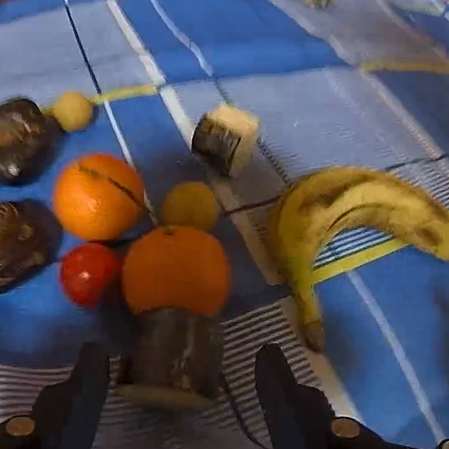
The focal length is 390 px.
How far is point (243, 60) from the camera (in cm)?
26.1
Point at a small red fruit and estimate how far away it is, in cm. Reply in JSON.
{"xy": [90, 267], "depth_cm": 14.4}
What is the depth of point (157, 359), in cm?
11.4
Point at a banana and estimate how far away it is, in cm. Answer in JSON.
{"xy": [328, 201], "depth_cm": 16.8}
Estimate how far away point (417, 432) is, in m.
0.13
